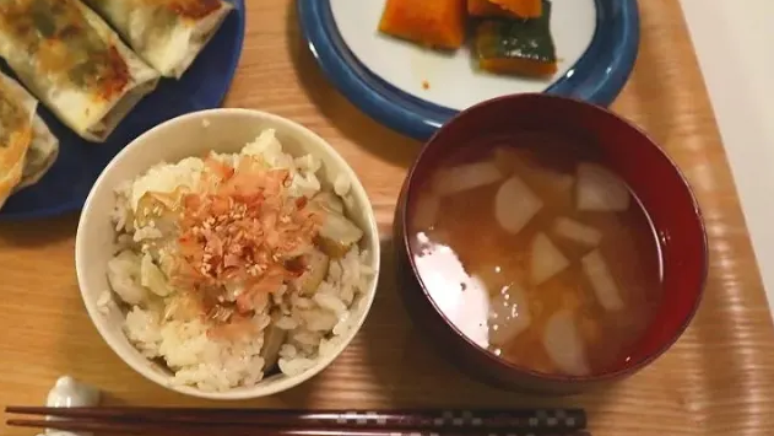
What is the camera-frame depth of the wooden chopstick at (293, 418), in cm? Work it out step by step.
Edges: (11, 414), (586, 422)
Actual span across the line of sight ≈ 22.6 cm
Span in the image = √((586 - 11)² + (422 - 414)²) = 575 px
Focal length ≈ 960 px
Distance = focal length · actual span / span in the image = 960 · 22.6 / 575 = 37.7 cm
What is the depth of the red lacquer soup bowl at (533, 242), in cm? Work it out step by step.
Edges: (399, 242), (707, 242)
Actual span across the line of sight ≈ 11.7 cm
Span in the image = 707 - 399 = 308 px
Distance = focal length · actual span / span in the image = 960 · 11.7 / 308 = 36.5 cm
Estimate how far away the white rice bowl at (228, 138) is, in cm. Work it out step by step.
Edges: (74, 255), (379, 255)
Actual span across the line of sight ≈ 11.7 cm
Span in the image = 379 - 74 = 305 px
Distance = focal length · actual span / span in the image = 960 · 11.7 / 305 = 36.8 cm
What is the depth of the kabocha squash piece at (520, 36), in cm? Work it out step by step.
Edges: (473, 42), (554, 42)
Actual span across the line of sight ≈ 3.8 cm
Span in the image = 554 - 473 = 81 px
Distance = focal length · actual span / span in the image = 960 · 3.8 / 81 = 45.0 cm
